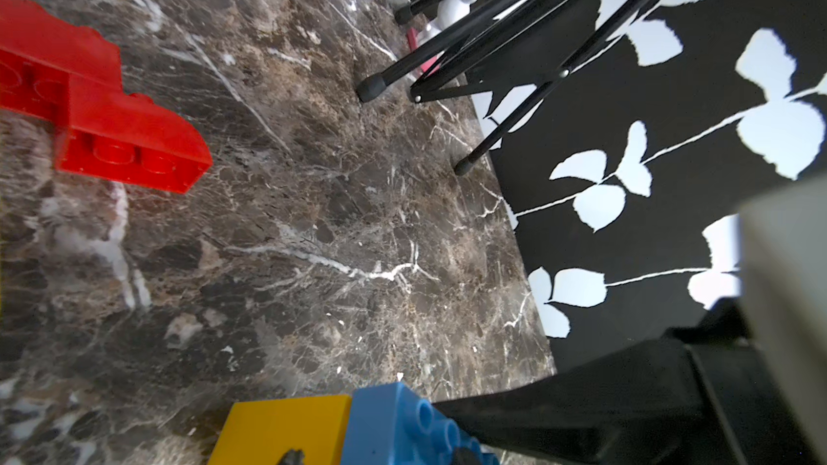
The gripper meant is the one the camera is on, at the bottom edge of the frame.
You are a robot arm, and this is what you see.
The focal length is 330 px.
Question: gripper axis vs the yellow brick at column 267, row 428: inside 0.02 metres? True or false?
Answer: False

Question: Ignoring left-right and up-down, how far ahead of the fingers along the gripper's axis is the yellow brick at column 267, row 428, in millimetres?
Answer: 28 millimetres

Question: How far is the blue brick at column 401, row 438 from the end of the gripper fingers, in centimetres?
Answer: 1.2 centimetres

